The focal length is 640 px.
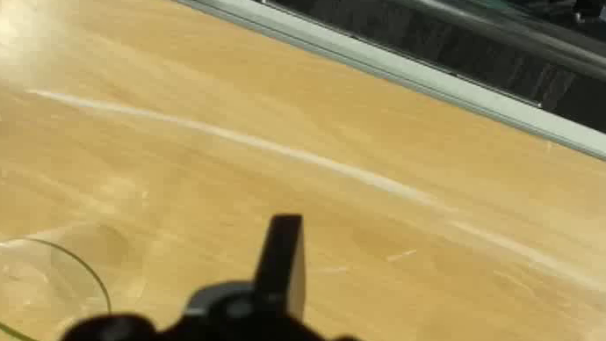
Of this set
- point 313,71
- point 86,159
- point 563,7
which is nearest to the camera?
point 313,71

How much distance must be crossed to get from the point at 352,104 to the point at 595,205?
0.154m

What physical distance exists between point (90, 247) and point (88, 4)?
0.456 ft

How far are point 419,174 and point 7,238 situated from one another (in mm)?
248

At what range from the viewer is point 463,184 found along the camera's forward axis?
368mm

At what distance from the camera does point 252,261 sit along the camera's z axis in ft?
1.282

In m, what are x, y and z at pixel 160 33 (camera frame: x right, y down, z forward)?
(-0.078, -0.075, 0.375)

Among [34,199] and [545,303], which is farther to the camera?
[34,199]

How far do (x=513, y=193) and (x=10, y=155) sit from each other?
293 mm

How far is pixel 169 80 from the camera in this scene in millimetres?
378

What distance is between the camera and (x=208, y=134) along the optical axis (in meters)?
0.381

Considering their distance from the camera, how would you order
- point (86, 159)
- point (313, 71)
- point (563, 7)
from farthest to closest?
point (563, 7) → point (86, 159) → point (313, 71)

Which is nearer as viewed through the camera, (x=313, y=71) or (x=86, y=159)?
(x=313, y=71)

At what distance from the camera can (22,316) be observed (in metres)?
0.414

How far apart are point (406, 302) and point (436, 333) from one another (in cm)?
2.8

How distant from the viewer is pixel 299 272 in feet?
0.457

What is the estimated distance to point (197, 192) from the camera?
15.25 inches

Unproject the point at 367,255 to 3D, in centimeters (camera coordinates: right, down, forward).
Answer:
(3.9, 5.1, 38.2)

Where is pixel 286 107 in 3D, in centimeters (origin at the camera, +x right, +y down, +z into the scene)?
(-0.8, -3.5, 37.3)

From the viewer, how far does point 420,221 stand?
0.375 m

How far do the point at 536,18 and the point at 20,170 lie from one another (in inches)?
12.45

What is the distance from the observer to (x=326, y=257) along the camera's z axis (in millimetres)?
385

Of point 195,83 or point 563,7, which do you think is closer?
point 195,83
